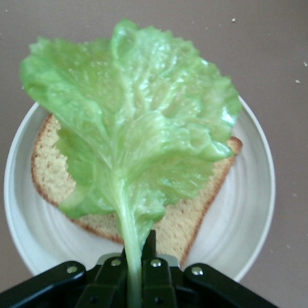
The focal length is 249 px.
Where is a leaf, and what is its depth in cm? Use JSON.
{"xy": [133, 116], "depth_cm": 12.7}
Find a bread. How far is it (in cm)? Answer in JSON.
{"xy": [194, 219], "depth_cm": 18.5}
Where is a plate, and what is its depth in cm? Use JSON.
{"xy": [251, 212], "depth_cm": 19.2}
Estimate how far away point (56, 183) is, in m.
0.18
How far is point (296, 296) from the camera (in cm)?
20.0
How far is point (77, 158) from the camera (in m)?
0.13
